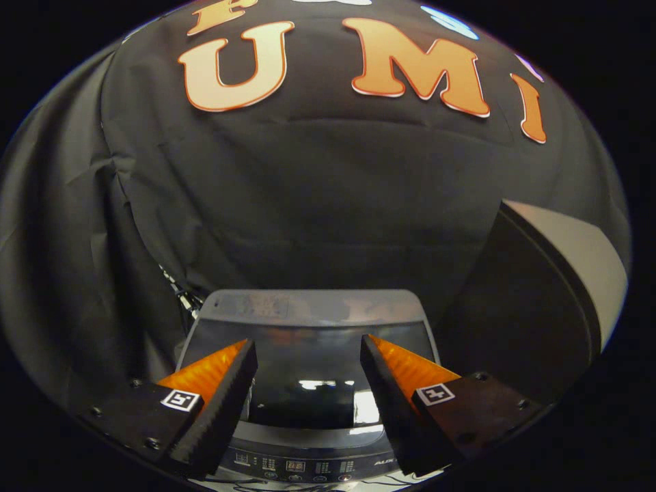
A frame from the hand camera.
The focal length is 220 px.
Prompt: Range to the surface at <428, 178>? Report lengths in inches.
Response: Its depth is about 18.9in.

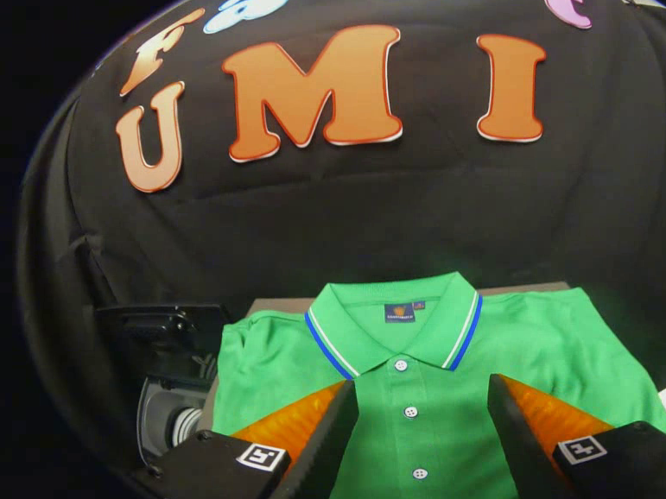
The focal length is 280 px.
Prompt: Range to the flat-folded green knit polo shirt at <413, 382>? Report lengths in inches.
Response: Its depth is about 6.6in.

